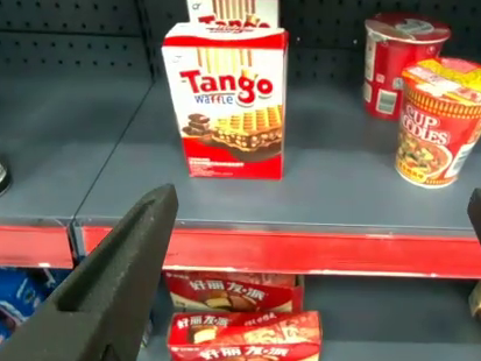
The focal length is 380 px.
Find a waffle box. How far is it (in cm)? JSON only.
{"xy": [226, 59], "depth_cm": 31.8}
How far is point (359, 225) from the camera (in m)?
0.35
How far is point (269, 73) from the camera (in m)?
0.33
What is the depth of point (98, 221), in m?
0.35
